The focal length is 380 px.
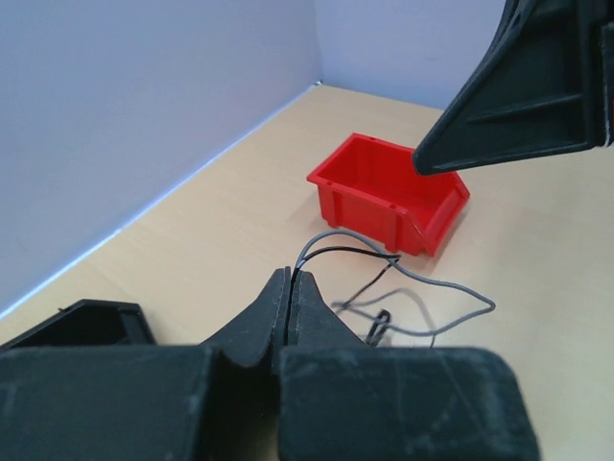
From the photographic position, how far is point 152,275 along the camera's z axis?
0.507 m

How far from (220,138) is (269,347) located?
668mm

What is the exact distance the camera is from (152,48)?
52.9 cm

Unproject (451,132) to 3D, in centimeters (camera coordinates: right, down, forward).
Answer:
(7.4, -5.4, 19.5)

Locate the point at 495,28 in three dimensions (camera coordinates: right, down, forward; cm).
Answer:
(29.9, -33.3, 59.7)

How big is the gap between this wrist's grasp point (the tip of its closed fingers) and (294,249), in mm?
360

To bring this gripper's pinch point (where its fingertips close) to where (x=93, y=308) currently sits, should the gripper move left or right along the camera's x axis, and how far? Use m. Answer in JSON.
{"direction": "left", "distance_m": 0.226}

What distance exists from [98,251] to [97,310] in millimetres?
184

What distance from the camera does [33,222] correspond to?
0.487m

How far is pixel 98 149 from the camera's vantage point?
20.52 inches

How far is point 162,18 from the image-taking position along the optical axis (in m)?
0.524

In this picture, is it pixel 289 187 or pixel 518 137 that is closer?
pixel 518 137

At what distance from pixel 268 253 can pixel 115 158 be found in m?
0.267

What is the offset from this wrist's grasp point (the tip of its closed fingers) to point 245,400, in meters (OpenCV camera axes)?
(-0.003, 0.006, -0.098)

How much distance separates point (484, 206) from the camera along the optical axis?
0.522 meters

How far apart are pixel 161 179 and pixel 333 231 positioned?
0.311 m

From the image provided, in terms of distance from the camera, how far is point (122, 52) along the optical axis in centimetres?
49.9

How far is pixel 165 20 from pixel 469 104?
505 millimetres

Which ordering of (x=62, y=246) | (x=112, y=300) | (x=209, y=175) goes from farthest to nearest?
(x=209, y=175) → (x=62, y=246) → (x=112, y=300)

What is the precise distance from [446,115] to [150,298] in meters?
0.423

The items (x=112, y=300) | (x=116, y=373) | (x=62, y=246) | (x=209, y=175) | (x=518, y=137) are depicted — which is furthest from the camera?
(x=209, y=175)

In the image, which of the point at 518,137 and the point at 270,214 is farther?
the point at 270,214

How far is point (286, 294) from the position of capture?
0.113m

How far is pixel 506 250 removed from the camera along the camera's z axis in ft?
1.527

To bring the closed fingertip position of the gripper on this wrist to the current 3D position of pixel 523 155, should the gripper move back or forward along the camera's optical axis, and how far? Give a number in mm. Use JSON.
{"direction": "forward", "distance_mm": 37}

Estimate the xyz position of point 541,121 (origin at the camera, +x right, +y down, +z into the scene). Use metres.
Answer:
(0.114, -0.056, 0.182)

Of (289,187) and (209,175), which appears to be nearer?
(289,187)
